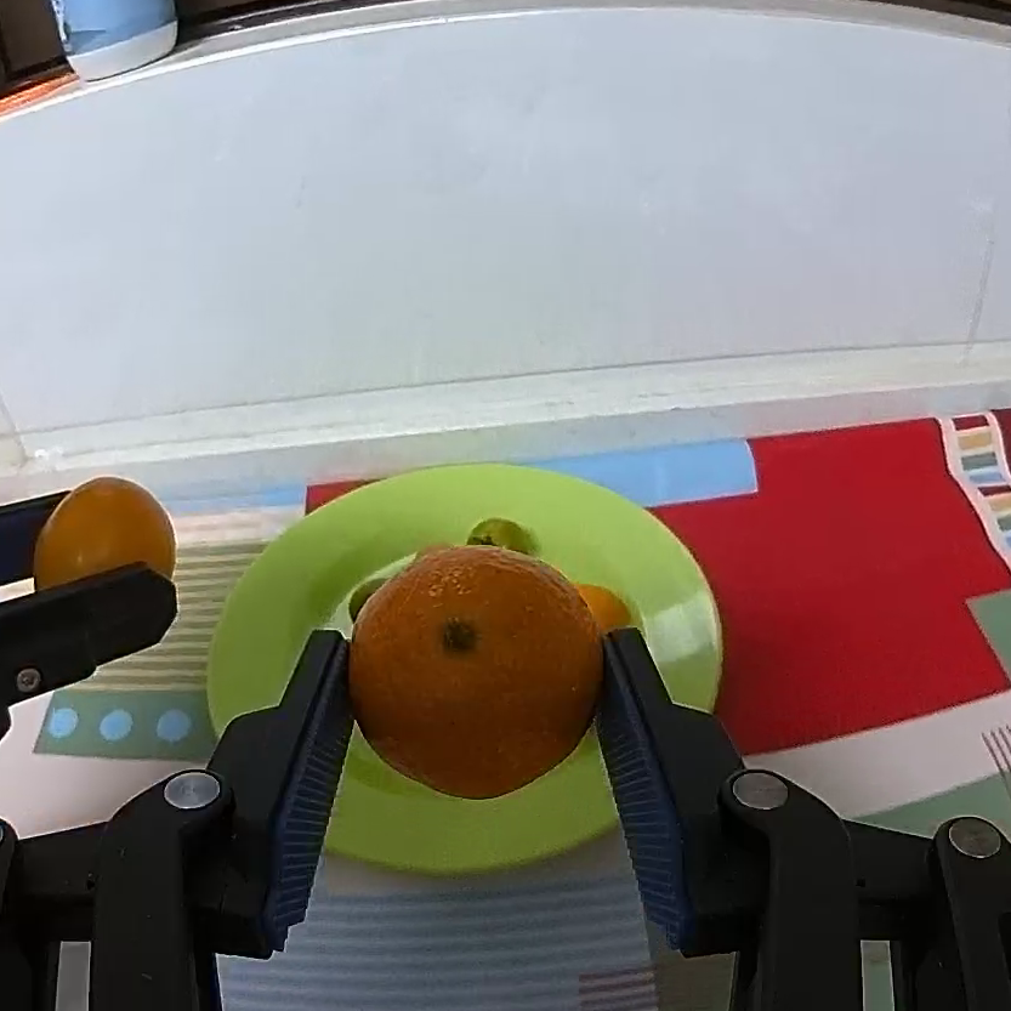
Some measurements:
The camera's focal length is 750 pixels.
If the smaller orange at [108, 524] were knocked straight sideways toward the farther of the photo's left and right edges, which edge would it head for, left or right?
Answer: Right.
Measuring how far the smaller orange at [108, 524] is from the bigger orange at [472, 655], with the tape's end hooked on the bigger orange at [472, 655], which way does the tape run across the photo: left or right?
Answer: Left.
